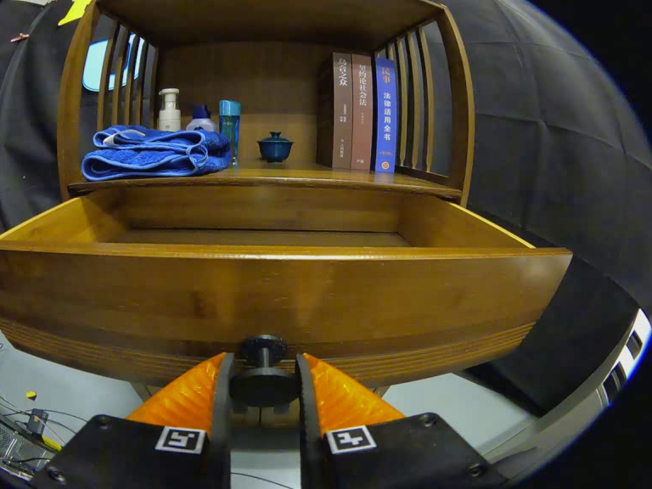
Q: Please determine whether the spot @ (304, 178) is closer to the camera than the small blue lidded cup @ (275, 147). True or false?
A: True
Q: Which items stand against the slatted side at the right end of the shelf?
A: A row of upright books stands against the slatted side at the right end of the shelf.
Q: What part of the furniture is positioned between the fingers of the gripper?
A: The black knob of the drawer is positioned between the gripper's fingers.
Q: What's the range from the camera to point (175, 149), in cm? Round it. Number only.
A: 28
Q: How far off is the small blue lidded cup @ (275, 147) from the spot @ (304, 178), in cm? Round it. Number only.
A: 23
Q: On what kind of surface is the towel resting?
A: A brown wooden shelf
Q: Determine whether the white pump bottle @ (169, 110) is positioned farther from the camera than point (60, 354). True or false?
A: True
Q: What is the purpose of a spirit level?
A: A spirit level is used to check whether a surface is perfectly horizontal or vertical.
